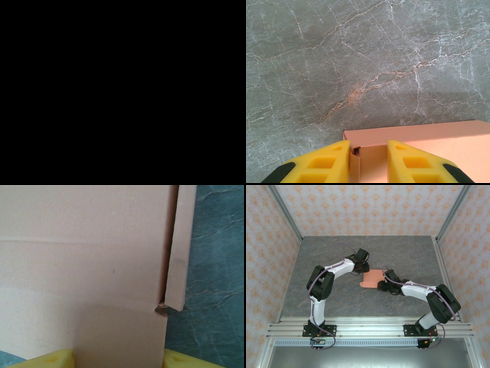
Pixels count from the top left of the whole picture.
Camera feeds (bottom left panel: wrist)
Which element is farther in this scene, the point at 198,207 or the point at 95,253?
the point at 198,207

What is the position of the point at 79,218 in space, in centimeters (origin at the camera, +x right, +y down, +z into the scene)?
(-1.9, -2.6, 8.9)

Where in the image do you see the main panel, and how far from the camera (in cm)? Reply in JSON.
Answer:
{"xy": [61, 207], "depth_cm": 9.3}

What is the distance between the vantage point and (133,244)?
0.08m

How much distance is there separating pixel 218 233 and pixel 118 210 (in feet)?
0.18

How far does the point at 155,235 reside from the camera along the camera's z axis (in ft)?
0.25

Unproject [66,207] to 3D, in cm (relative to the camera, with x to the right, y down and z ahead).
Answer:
(-2.5, -3.1, 9.2)

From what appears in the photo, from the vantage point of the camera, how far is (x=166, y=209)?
7.5 cm

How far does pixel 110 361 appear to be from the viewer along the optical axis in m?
0.08

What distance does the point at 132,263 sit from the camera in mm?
79

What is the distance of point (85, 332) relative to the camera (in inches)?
3.32

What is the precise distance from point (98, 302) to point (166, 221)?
41mm

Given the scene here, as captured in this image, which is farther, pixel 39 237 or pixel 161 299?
pixel 39 237

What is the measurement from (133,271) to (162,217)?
2.2cm

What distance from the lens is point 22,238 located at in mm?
101

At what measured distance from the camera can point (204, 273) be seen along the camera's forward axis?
107 millimetres

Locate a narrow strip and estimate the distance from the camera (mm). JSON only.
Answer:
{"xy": [185, 238], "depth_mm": 73}

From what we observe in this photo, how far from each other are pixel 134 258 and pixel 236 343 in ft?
0.23
